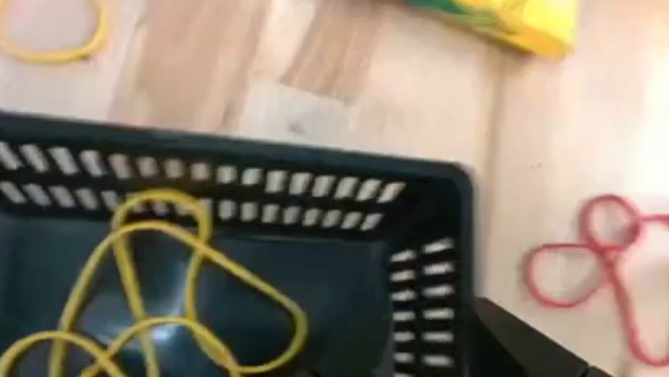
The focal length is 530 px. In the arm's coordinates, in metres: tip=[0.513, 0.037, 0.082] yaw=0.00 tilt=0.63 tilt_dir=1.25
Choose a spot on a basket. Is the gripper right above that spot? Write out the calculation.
Basket: pixel (0, 186)
Where the gripper would land: (365, 344)
Gap right in the image ≈ -0.112 m
Gap up in the image ≈ 0.042 m
Image right, in the arm's axes = (cos(yaw), sin(yaw)) = (cos(0.00), sin(0.00)) = (1.000, 0.000)
Image up, in the arm's axes = (-sin(yaw), cos(yaw)) = (0.000, 1.000)
Move = gap right × image right + gap up × image up = -0.112 × (1.000, 0.000) + 0.042 × (0.000, 1.000) = (-0.112, 0.042) m
New position = tip + move = (0.513, 0.037) + (-0.112, 0.042) = (0.401, 0.079) m
Distance to move = √((-0.112)² + 0.042²) = 0.120 m
Lined up (within 0.02 m)? 0.120 ≥ 0.02, so no
